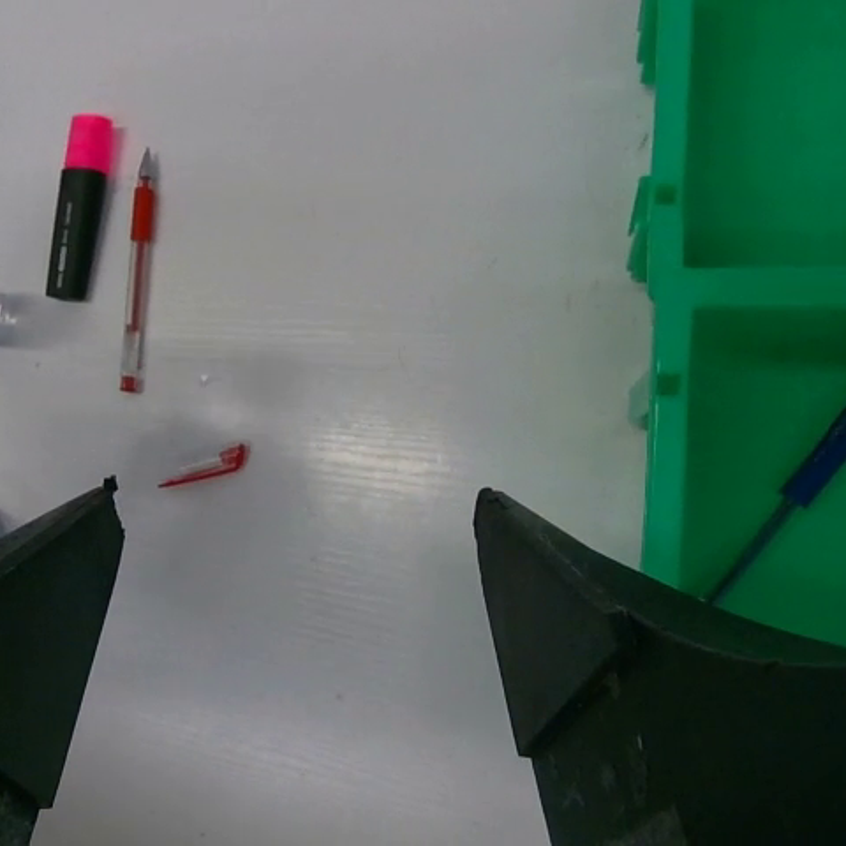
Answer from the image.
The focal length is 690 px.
Q1. Does aligning the hand with the red pen near x=143, y=194 involve moving right?
A1. no

Q2. How far does the arm still need to advance before the fingertips are even with the blue pen near x=832, y=450? A rough figure will do.
A2. 74mm

Q3. how far do the fingers have to go forward to get to the red pen near x=143, y=194
A rough figure will do.
A3. 254mm

Q4. Relative to my fingertips, how far to the side is the blue pen near x=832, y=450? A rough figure will do.
A4. 194mm right

